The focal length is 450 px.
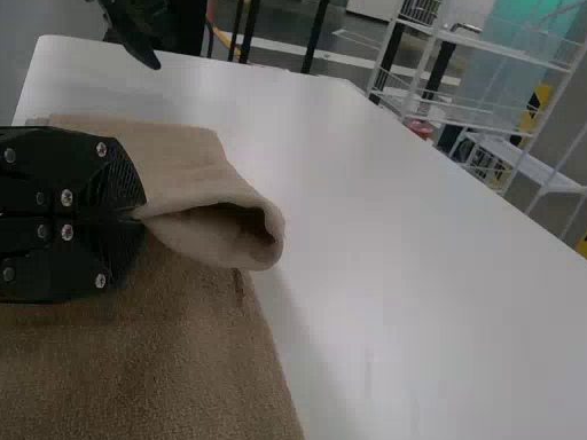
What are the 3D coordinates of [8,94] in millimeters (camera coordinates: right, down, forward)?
(-1543, -683, 2423)

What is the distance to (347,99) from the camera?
2.900 ft

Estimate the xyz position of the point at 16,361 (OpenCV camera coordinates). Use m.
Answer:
(-0.139, 0.071, 0.226)

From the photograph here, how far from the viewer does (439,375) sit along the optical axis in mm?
312

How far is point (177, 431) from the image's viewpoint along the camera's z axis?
21.3 cm

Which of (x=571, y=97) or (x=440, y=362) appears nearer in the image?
(x=440, y=362)

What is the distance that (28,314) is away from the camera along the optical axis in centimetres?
25.0

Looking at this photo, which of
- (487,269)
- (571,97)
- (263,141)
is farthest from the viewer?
(571,97)

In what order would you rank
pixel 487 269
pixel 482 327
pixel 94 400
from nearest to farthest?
pixel 94 400, pixel 482 327, pixel 487 269

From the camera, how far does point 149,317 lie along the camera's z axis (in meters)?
0.267

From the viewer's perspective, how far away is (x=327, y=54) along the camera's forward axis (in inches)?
233.70

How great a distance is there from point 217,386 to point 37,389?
0.086 metres

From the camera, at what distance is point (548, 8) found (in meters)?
2.111

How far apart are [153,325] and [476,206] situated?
0.452 m

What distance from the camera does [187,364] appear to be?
0.245 metres

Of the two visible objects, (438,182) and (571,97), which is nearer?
(438,182)

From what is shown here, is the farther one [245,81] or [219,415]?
[245,81]

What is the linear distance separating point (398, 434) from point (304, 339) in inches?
3.27

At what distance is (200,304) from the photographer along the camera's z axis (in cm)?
28.4

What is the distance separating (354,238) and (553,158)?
7.051ft

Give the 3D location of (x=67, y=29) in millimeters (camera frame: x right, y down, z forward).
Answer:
(-2015, -1706, 3971)

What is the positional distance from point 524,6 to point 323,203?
243.2cm

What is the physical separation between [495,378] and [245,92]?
1.946 ft
